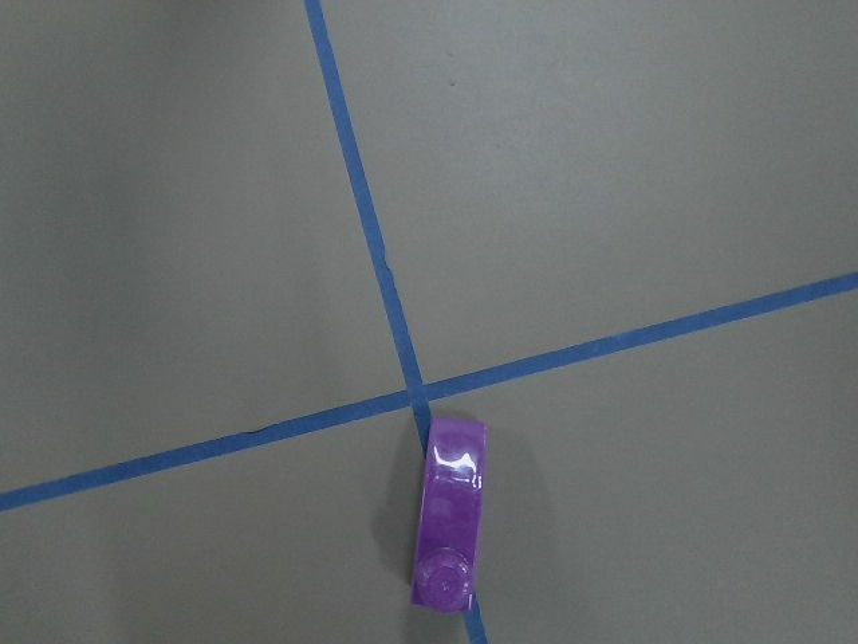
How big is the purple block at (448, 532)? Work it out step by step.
Physical size ≈ 9.6 cm
Opposite edges: (442, 610), (457, 419)
Size in the image = √((457 - 442)² + (610 - 419)²) = 192 px
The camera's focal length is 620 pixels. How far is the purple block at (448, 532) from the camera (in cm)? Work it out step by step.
Depth = focal length · physical size / size in the image = 620 · 9.6 / 192 = 31.0 cm
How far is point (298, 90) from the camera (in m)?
0.40
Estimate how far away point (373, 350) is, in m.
0.37
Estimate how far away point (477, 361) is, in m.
0.37
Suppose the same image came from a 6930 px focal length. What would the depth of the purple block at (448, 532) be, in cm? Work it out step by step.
Depth = focal length · physical size / size in the image = 6930 · 9.6 / 192 = 346.5 cm
